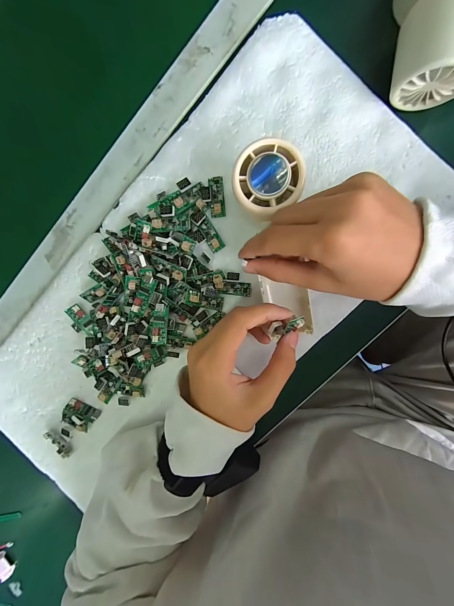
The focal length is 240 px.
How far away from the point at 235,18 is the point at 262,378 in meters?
0.337

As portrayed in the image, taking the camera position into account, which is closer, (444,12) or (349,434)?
(444,12)

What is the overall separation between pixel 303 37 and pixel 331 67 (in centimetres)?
3.6

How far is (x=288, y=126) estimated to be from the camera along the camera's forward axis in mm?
226

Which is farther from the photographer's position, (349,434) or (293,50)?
(349,434)

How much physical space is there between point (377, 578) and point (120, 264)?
30.8 cm

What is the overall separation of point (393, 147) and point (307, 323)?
0.177 m

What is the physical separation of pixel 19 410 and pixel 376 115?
19.47 inches

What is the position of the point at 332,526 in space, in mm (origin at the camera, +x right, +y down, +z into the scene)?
(91, 192, 205)

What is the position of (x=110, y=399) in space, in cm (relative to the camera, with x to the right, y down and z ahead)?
(-13.0, 10.8, 26.5)

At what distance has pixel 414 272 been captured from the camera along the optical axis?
0.148 m

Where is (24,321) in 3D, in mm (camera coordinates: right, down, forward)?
(-239, 21, 281)

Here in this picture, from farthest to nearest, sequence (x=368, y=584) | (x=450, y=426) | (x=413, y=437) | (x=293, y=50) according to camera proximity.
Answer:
(x=450, y=426)
(x=413, y=437)
(x=293, y=50)
(x=368, y=584)

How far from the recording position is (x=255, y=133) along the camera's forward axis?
0.232 m

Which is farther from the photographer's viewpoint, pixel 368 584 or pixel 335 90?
pixel 335 90

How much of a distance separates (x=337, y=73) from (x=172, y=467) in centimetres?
37.1

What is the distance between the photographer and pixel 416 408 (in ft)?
1.093

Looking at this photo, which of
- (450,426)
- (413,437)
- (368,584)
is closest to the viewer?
(368,584)

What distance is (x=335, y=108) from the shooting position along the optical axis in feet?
0.716

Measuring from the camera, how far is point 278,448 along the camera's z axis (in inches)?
12.04

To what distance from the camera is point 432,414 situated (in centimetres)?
31.9

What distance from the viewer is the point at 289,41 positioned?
21.4cm

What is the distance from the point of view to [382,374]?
383 millimetres
